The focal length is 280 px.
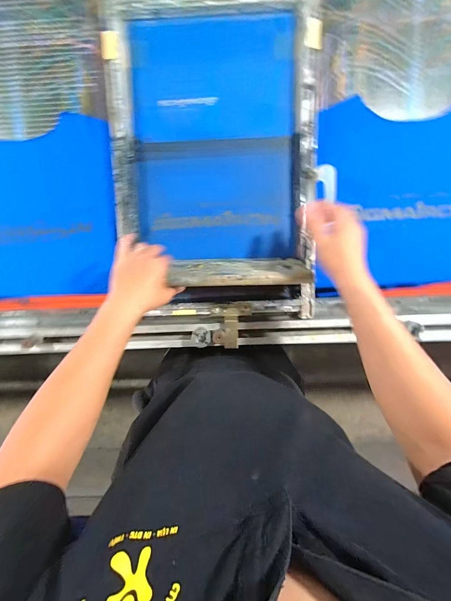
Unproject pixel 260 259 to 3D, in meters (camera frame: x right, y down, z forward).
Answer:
(0.071, -0.087, 0.584)

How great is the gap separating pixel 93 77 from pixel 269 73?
356mm

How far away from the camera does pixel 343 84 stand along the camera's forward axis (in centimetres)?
55.9

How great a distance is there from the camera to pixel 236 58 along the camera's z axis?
0.530 m

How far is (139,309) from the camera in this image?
40.8cm

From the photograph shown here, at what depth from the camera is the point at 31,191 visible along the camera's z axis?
23.34 inches

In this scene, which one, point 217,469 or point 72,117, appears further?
point 72,117

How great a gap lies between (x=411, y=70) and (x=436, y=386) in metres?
0.603

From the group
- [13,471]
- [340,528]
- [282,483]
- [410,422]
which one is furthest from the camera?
[410,422]

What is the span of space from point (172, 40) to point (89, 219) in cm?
38.0

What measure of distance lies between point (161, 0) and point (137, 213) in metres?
0.389

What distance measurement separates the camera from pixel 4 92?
21.94 inches

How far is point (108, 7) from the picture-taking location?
0.507 m

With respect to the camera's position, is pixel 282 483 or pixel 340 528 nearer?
pixel 340 528

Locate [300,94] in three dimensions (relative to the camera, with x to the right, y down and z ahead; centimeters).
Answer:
(14.1, -39.4, 53.4)

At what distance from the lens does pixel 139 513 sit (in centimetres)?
22.2

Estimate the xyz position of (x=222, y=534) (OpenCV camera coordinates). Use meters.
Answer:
(-0.003, 0.164, 0.201)

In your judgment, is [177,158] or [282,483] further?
[177,158]

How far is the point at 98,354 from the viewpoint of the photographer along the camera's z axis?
36.1 centimetres

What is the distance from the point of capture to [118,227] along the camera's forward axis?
562 mm

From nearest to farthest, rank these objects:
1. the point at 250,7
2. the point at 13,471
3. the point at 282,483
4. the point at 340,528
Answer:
the point at 340,528 < the point at 282,483 < the point at 13,471 < the point at 250,7

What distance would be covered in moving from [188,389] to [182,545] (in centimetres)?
21.0

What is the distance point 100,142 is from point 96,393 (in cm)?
50.3
